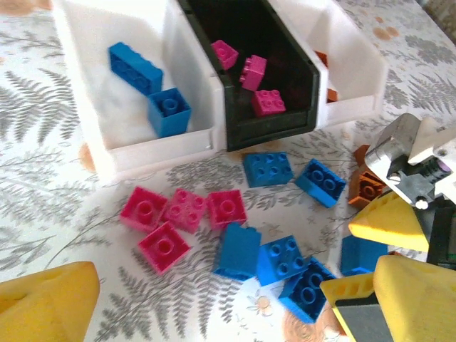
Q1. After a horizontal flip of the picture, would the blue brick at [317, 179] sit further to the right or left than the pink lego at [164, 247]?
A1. Left

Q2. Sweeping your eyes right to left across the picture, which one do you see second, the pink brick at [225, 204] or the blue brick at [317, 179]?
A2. The pink brick

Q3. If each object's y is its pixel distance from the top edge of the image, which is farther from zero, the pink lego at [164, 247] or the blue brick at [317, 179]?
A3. The pink lego

